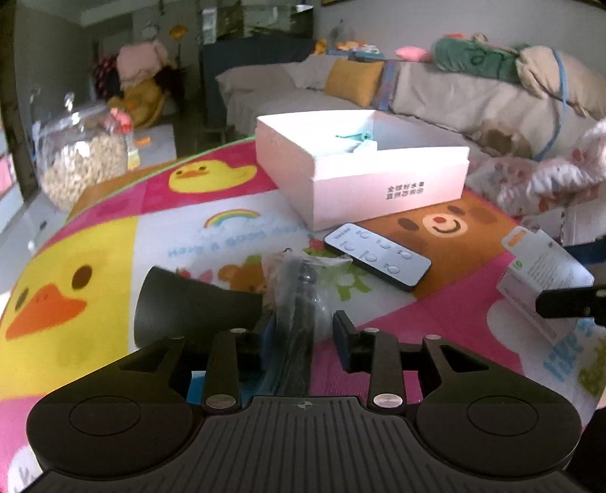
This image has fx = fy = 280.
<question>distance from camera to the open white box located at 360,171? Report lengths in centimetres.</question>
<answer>23.1cm</answer>
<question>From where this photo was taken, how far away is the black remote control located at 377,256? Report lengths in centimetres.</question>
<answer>21.3cm</answer>
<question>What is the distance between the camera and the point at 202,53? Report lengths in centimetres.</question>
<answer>175.0cm</answer>
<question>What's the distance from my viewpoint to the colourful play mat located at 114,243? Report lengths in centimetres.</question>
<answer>23.2cm</answer>
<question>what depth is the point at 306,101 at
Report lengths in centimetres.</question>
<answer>134.7cm</answer>
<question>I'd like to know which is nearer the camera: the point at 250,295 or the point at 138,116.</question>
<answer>The point at 250,295</answer>
